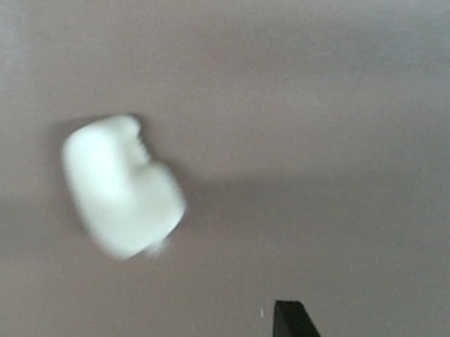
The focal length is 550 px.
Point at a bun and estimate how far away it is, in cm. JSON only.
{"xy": [122, 186], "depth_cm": 28.0}
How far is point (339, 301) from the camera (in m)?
0.297
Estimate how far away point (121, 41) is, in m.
0.274
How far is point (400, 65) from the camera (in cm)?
27.8
